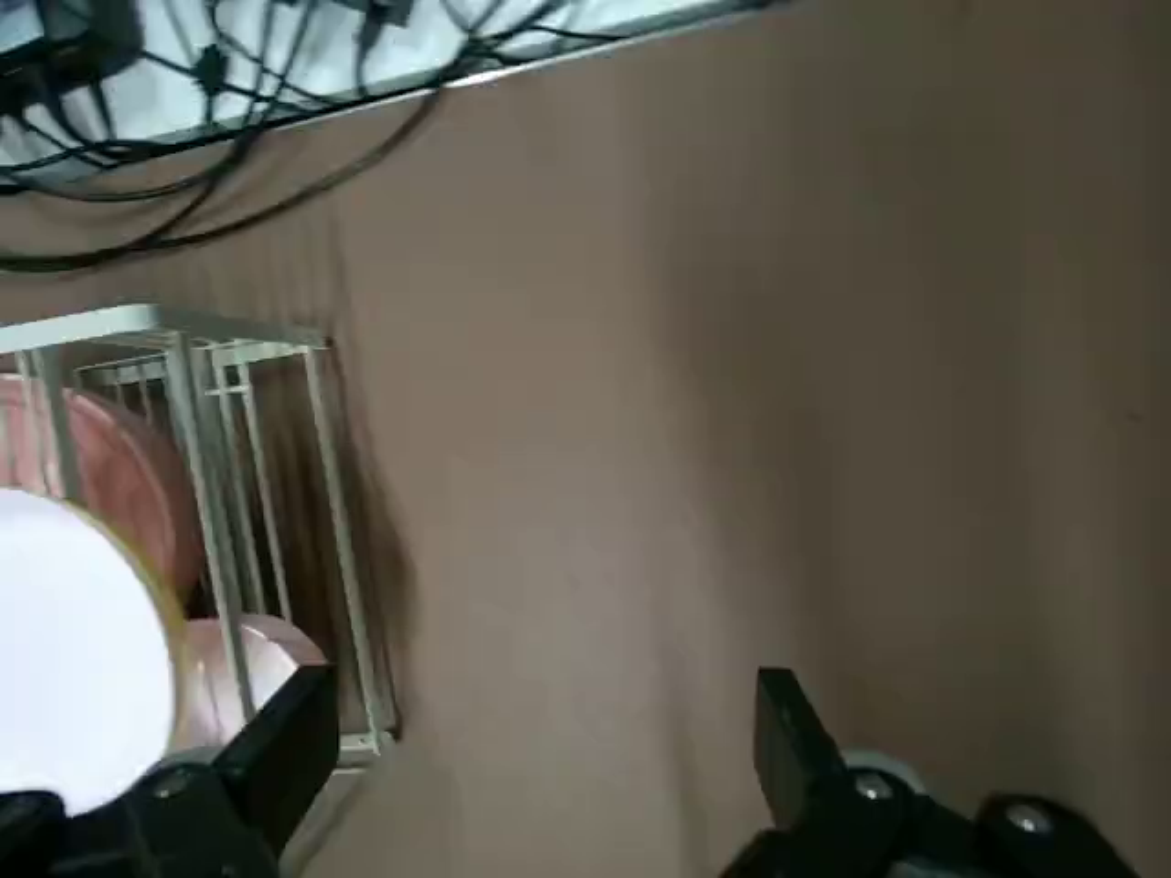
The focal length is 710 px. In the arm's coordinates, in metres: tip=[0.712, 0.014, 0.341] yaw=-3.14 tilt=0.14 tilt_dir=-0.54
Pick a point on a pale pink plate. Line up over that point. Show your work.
Pale pink plate: pixel (255, 663)
Spot straight below the gripper: (642, 495)
Gap right in the picture ≈ -0.210 m
Gap up in the picture ≈ -0.083 m
Picture right, in the arm's axes = (cos(yaw), sin(yaw)) = (cos(-3.14), sin(-3.14)) = (-1.000, -0.002)
Picture up, in the arm's axes = (-sin(yaw), cos(yaw)) = (0.002, -1.000)
Move = gap right × picture right + gap up × picture up = -0.210 × (-1.000, -0.002) + (-0.083) × (0.002, -1.000) = (0.210, 0.083) m
New position = tip + move = (0.712, 0.014) + (0.210, 0.083) = (0.922, 0.097) m
Distance to move = √(0.210² + 0.083²) = 0.226 m
Lined up before the move (within 0.02 m)? 0.226 ≥ 0.02, so no
